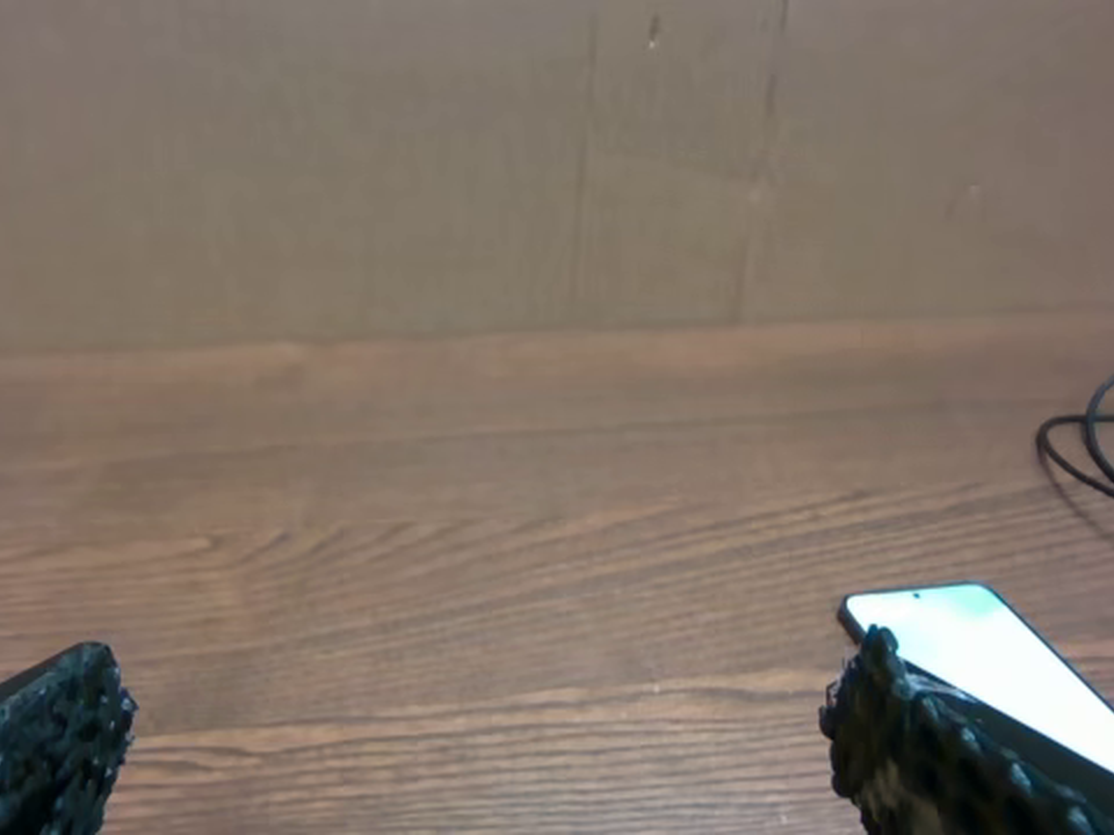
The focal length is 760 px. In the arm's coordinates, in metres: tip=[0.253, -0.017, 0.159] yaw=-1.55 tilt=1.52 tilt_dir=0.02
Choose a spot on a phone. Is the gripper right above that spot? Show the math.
Phone: pixel (968, 641)
Going straight down, the gripper lands: below the image
Error right in the image ≈ 0.210 m
Error up in the image ≈ 0.169 m
Image right, in the arm's axes = (cos(yaw), sin(yaw)) = (cos(-1.55), sin(-1.55)) = (0.021, -1.000)
Image up, in the arm's axes = (-sin(yaw), cos(yaw)) = (1.000, 0.021)
Move = error right · image right + error up · image up = 0.210 · (0.021, -1.000) + 0.169 · (1.000, 0.021) = (0.173, -0.206) m
Goal = tip + move = (0.253, -0.017) + (0.173, -0.206) = (0.426, -0.223) m
Length of the move = √(0.173² + (-0.206)²) = 0.269 m
Lined up (within 0.02 m)? 0.269 ≥ 0.02, so no
